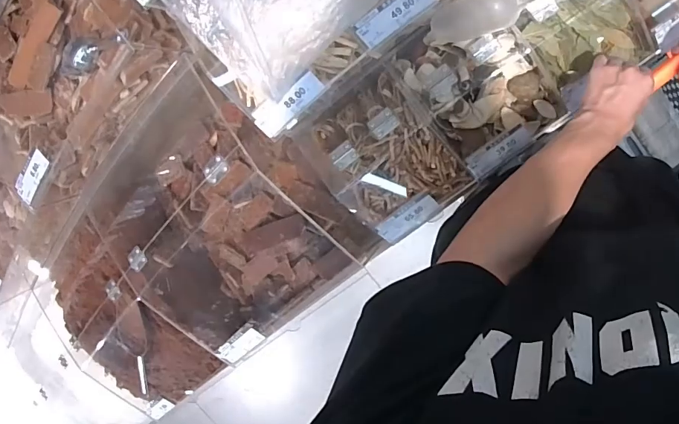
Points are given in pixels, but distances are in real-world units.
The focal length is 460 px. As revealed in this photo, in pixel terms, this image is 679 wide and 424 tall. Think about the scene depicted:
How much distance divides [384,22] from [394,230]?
31.3 centimetres

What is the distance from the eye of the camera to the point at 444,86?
0.593m

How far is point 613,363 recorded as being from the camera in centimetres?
21.6

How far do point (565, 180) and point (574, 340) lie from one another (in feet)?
0.694

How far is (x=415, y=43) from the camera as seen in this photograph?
0.602 m

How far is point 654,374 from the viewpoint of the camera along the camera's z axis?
0.646 ft

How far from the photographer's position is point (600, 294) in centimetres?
27.6

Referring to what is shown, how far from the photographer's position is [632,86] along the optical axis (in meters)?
0.430

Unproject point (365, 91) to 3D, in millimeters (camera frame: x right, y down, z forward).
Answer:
(34, -183, 688)

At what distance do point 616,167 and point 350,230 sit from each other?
44.1cm

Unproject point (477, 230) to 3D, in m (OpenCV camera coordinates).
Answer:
(0.110, 0.015, 0.354)

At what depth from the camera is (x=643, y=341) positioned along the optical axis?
0.217 meters

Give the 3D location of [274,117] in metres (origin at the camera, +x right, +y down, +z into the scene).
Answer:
(-0.086, -0.117, 0.572)

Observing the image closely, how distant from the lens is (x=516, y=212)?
1.153 ft

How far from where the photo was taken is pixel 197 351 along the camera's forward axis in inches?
32.24

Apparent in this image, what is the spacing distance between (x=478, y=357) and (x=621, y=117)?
35.7cm
